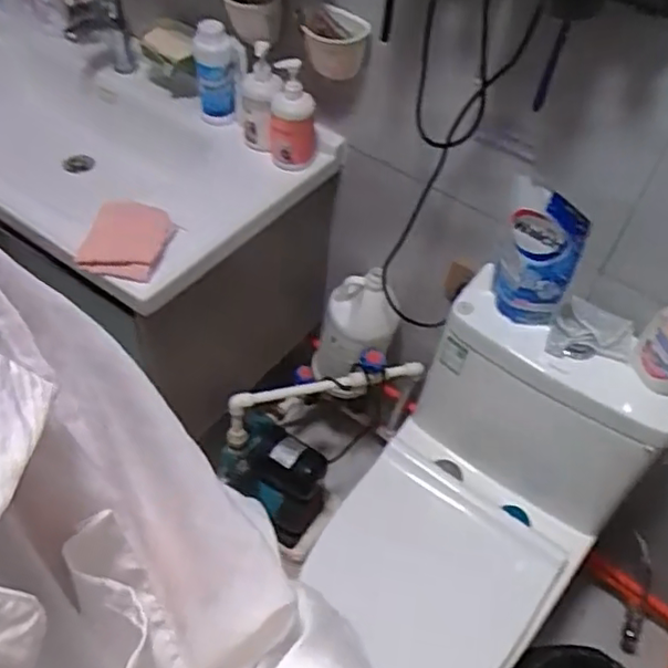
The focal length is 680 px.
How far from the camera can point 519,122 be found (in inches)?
38.33

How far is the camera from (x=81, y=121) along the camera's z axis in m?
1.34

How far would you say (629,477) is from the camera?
3.509 ft

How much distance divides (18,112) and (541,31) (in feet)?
3.39

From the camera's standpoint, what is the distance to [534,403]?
108.3 centimetres

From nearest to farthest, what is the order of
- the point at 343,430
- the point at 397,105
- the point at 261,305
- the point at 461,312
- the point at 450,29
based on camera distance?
the point at 450,29, the point at 397,105, the point at 461,312, the point at 261,305, the point at 343,430

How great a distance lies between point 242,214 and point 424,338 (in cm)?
43.2

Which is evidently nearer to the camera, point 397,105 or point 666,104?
point 666,104

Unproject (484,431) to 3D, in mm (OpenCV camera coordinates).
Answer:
(268, 174, 1200)

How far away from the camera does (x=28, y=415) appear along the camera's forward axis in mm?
203

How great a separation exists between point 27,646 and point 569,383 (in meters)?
0.98

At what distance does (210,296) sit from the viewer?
61.27 inches

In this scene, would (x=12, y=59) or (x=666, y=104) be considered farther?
(x=12, y=59)

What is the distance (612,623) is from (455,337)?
0.85 metres

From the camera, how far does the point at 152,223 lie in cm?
103.3

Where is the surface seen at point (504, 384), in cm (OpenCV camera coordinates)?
(27.9, 8.2, 110.2)

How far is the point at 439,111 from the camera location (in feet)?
3.24

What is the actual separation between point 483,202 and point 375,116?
8.68 inches

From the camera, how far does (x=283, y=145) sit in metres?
1.15

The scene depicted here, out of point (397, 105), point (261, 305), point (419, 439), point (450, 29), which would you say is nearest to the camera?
point (450, 29)

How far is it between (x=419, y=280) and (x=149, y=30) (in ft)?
2.26

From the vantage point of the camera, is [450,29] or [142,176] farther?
[142,176]

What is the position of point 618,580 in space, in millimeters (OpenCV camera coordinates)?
(620, 536, 1463)
